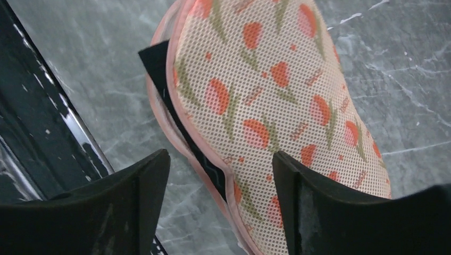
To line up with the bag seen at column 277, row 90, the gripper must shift right.
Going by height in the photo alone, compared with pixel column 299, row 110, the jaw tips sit lower.
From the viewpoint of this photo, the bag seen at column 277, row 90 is 21.0 cm away.
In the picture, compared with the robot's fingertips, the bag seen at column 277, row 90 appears higher.
